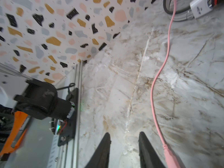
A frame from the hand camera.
distance camera the plug @ (170, 157)
14.1 cm.
how far is the plug @ (170, 157) off the gripper line vertically in the hand cam
6.9 cm down.
Should the jaws be shifted right to match up with the plug @ (170, 157)? (yes/no)
Yes.
